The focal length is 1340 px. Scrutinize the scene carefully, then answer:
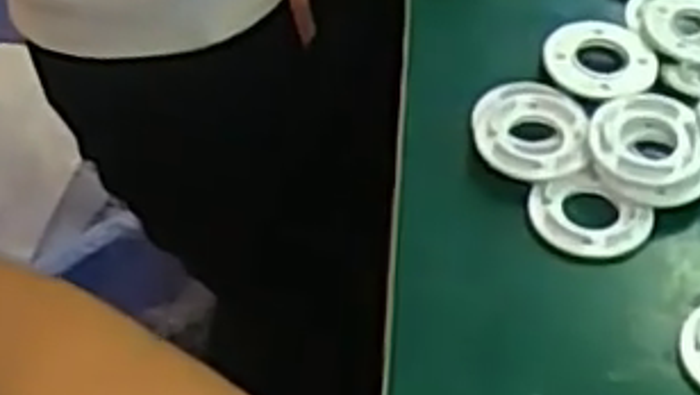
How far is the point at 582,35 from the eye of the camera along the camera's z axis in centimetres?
54.4

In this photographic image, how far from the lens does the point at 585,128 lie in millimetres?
499

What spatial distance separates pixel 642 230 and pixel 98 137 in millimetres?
337

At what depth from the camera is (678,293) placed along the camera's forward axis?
0.460 meters

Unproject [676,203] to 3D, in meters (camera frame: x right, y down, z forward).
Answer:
(0.119, 0.002, 0.481)

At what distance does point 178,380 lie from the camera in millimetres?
369

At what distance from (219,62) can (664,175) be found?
0.250 metres

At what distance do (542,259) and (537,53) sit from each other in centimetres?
10.5

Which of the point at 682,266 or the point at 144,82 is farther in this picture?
the point at 144,82

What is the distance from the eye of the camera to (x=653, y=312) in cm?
45.5

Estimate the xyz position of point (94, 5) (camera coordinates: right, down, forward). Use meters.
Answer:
(-0.122, -0.092, 0.645)

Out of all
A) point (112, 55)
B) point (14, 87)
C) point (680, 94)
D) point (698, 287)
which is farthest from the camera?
point (14, 87)

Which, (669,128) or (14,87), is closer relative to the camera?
(669,128)

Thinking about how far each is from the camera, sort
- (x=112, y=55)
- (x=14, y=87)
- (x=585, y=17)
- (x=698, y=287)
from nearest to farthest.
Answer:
(x=698, y=287) < (x=585, y=17) < (x=112, y=55) < (x=14, y=87)

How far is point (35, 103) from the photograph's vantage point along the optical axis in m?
1.350

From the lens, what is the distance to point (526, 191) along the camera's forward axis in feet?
1.619

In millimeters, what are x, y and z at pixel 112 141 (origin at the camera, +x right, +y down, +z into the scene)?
(-124, -29, 708)

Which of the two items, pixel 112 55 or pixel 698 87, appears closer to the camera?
pixel 698 87

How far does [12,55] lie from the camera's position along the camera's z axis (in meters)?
1.420

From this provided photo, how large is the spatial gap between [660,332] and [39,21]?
0.369 meters

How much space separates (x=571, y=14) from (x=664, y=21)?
40mm

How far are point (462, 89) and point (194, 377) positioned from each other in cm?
20.4

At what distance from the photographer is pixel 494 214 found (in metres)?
0.494
